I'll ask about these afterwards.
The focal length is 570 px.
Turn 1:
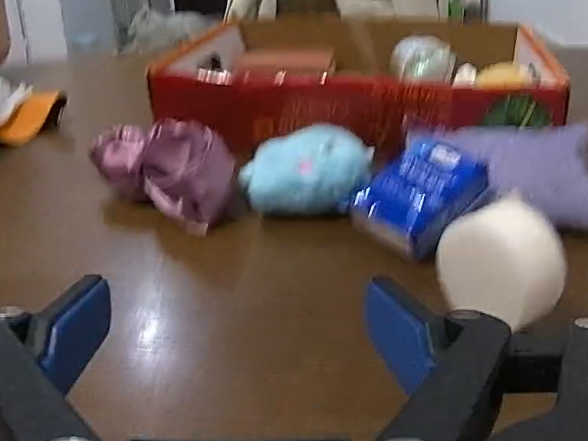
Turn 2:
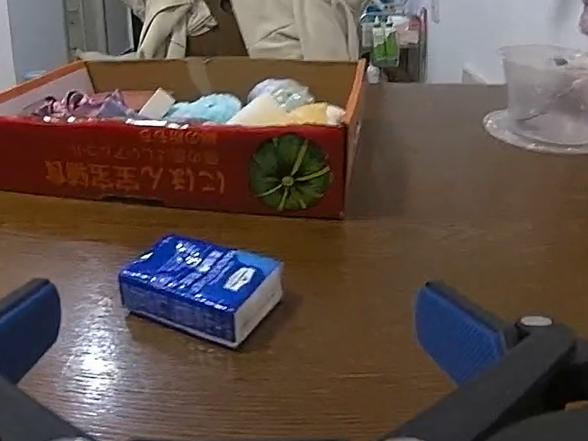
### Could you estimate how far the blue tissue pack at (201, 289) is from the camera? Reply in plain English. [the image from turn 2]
Around 11.2 in.

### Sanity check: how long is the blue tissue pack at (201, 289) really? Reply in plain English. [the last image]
3.2 in or so.

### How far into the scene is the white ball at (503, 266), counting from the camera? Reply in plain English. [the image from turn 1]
9.3 in from the camera.

